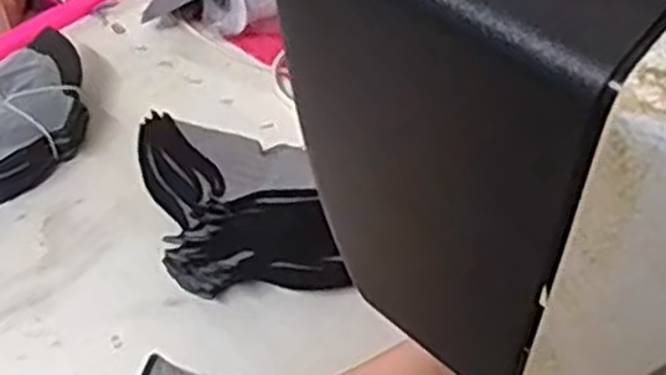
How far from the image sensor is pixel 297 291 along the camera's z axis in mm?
612

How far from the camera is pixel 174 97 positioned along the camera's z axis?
2.430 feet

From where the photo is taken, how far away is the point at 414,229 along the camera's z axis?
0.756 ft

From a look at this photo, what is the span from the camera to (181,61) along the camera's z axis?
77.0 cm

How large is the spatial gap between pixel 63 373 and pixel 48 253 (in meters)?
0.10

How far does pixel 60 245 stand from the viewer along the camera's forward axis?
0.63m

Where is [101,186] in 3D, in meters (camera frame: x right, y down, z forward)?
(-0.179, -0.001, 0.661)

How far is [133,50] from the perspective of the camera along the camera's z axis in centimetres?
78.1

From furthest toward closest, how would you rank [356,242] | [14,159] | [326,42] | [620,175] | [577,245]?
[14,159]
[356,242]
[326,42]
[577,245]
[620,175]

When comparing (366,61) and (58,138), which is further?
(58,138)

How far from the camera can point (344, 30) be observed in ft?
0.64

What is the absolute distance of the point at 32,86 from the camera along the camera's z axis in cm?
66.7

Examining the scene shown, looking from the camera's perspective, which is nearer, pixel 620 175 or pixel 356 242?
pixel 620 175

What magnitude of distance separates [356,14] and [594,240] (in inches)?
2.93

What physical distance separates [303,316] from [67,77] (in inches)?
10.79

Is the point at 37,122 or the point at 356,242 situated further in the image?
the point at 37,122

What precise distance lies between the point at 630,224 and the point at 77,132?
1.914 feet

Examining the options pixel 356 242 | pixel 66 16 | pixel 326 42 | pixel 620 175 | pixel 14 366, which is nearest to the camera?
pixel 620 175

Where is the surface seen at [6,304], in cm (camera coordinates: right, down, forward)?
(-22.7, 8.1, 59.6)

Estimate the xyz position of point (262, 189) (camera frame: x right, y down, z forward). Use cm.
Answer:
(-4.9, 0.1, 59.5)

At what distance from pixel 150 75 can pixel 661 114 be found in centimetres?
67.6

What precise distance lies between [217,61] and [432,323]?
0.56 m

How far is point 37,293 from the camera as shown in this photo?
60.4cm
